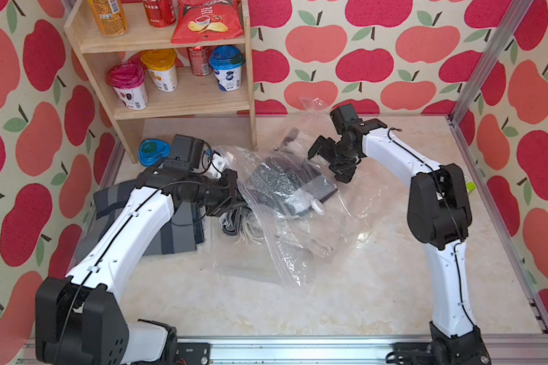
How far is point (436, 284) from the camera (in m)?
0.646
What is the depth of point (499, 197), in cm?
107.2
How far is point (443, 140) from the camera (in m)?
1.166
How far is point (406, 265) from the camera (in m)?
0.907
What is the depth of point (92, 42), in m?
0.787
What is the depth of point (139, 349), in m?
0.572
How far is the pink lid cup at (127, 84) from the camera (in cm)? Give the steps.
Edge pixels: (110, 86), (144, 83)
Physical size ≈ 8.4 cm
Size in the image = √((144 − 110)² + (86 − 83)²) = 34 px
Focal length ≈ 350 px
Distance from the camera = focal length × physical size ÷ size in the image = 350 × 8.4 ÷ 34 = 86.5 cm
